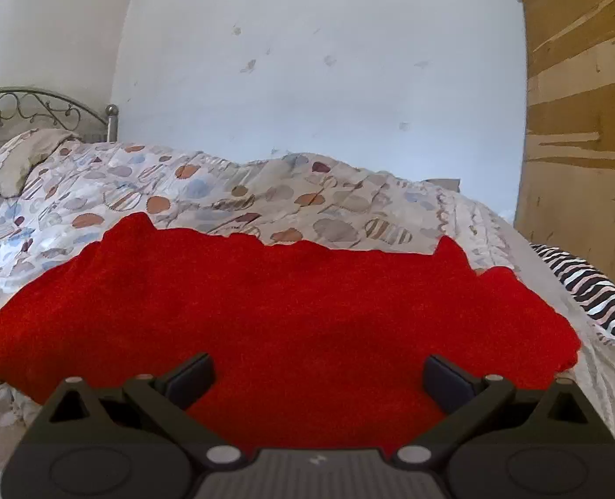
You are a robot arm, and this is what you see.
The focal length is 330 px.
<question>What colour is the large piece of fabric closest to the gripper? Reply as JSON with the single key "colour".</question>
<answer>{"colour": "red"}</answer>
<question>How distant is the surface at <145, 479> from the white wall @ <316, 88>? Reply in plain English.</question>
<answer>The estimated distance from the surface at <145, 479> to the white wall @ <316, 88> is 163 centimetres.</answer>
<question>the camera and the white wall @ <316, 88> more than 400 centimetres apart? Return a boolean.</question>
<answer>False</answer>
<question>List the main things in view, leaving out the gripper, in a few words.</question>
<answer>red cloth, patterned quilt, bed, metal headboard, wall, striped cloth</answer>
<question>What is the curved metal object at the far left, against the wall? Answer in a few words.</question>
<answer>a metal bed frame end</answer>
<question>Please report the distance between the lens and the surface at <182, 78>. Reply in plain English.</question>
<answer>The distance between the lens and the surface at <182, 78> is 156 centimetres.</answer>
